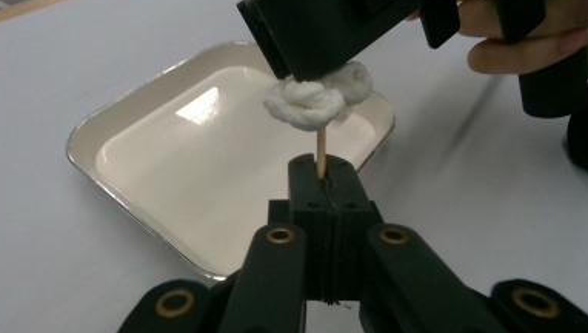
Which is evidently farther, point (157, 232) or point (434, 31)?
point (157, 232)

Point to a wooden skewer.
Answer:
[322,144]

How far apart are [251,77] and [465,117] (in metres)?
0.153

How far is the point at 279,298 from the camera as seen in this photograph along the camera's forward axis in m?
0.054

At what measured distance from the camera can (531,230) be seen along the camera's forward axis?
0.170m

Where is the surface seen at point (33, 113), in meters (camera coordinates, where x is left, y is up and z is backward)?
(0.183, 0.037, -0.226)

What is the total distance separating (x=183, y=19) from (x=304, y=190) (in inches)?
11.71

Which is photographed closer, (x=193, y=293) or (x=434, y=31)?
(x=193, y=293)

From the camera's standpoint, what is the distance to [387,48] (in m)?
0.286

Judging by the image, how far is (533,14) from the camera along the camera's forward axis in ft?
0.366

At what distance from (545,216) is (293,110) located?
0.532 ft

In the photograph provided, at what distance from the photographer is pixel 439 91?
245 mm

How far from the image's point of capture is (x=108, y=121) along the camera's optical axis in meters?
0.202

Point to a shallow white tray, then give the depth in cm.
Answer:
(148,170), 19.1 cm

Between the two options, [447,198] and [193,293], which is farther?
[447,198]

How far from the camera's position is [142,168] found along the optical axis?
0.192m

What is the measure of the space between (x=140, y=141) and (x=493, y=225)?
20.5 cm

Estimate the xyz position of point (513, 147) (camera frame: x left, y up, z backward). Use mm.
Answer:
(-135, 12, -209)

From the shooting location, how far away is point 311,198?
84mm
